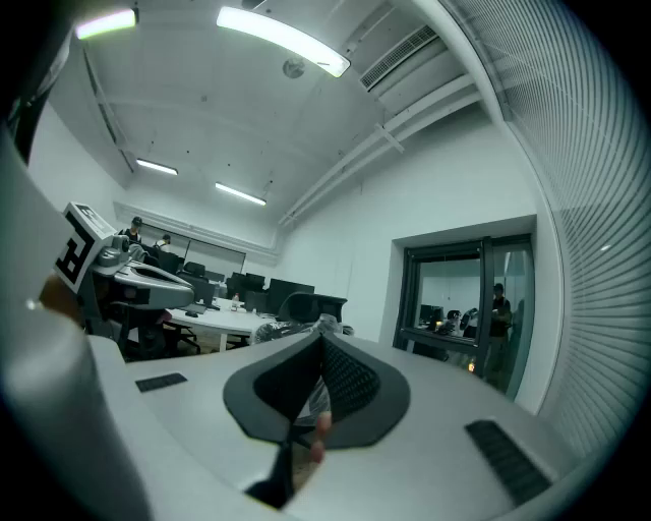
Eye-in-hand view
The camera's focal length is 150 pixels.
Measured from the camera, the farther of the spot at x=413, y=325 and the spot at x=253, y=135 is the spot at x=253, y=135.
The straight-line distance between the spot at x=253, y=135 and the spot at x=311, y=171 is 4 feet.
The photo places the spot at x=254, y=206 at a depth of 13 feet.
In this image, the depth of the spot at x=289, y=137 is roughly 7 feet.
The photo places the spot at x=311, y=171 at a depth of 9 feet.
